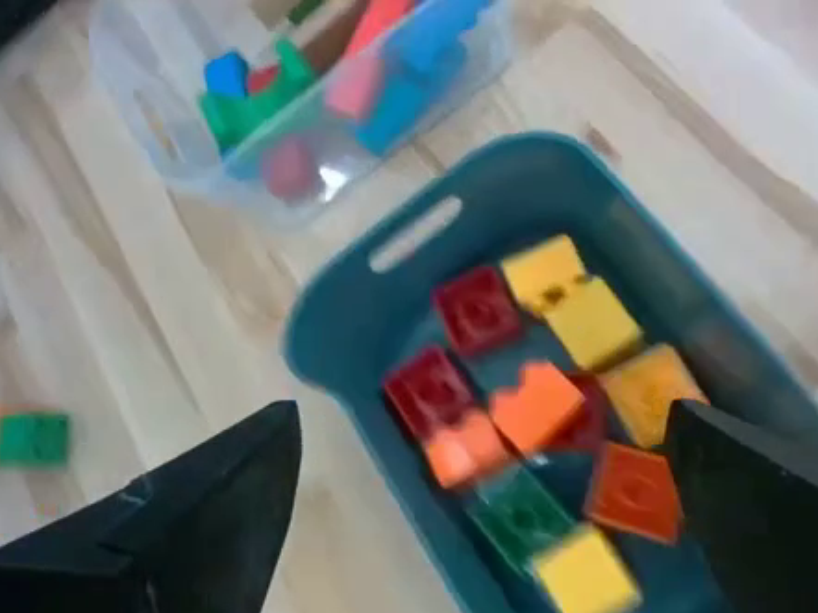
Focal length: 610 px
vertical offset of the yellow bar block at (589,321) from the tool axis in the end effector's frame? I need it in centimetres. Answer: Shift 3.1cm down.
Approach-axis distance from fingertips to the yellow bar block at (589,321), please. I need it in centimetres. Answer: 14.5cm or so.
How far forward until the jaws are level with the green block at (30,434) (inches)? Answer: 7.8in in the pointing direction.
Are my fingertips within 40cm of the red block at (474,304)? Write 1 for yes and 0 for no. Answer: 1
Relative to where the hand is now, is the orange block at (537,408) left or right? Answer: I'm going with right.
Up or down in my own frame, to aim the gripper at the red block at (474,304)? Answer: Move down.
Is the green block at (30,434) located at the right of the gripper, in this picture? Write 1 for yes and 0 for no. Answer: 0
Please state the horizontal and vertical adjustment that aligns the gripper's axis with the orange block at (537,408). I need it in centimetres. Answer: The gripper should go 2.7cm right and 5.4cm down.
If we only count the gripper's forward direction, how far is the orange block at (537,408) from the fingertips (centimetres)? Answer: Looks like 11.1cm.
